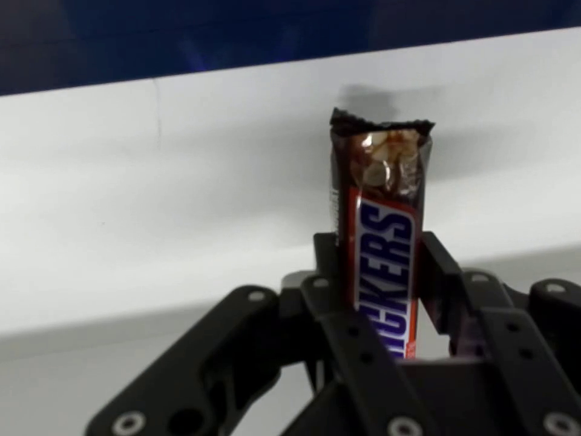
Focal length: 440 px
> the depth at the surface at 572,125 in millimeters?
204 millimetres
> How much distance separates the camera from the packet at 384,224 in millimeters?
145 millimetres
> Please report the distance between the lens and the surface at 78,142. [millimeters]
161 millimetres
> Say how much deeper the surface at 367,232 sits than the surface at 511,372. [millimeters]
64 millimetres
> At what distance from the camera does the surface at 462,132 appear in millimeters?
195 millimetres
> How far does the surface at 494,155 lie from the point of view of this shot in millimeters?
216 millimetres
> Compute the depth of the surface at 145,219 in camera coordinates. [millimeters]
217 millimetres
